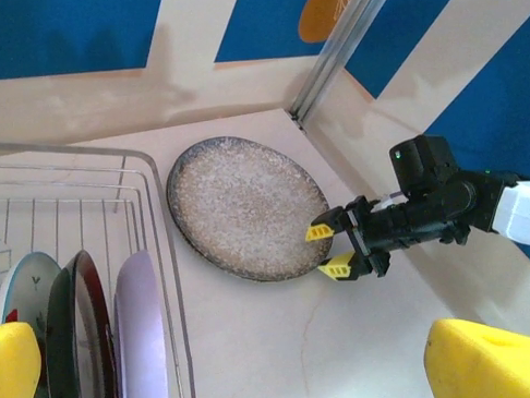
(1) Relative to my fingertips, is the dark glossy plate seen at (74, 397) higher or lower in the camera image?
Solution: lower
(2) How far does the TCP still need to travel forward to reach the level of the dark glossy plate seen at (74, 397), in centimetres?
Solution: 12.5 centimetres
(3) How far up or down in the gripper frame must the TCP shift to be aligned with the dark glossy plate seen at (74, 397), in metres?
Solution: down by 0.181 metres
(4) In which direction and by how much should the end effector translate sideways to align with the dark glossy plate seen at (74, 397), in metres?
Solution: left by 0.103 metres
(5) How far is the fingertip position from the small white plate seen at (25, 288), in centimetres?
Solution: 29.0 centimetres
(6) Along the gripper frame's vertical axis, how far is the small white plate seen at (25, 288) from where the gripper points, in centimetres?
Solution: down by 14.6 centimetres
